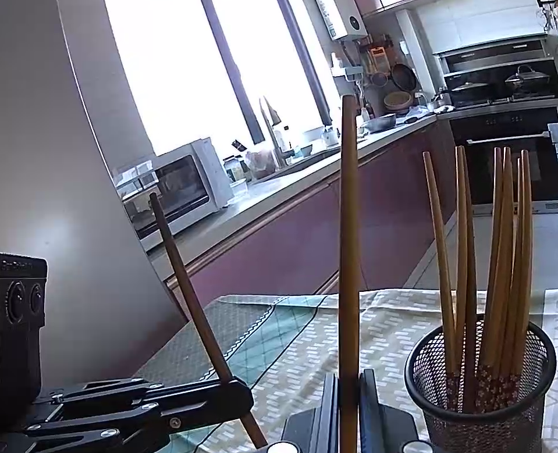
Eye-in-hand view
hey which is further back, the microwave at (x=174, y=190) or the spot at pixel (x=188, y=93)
The spot at pixel (x=188, y=93)
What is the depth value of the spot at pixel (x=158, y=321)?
Approx. 70.5 centimeters
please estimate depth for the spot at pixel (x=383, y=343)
Approx. 35.6 centimeters
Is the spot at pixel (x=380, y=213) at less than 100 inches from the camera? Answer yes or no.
Yes
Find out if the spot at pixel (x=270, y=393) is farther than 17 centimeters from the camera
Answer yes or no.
Yes
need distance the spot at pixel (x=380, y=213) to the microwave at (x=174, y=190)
Approx. 91.8 centimeters
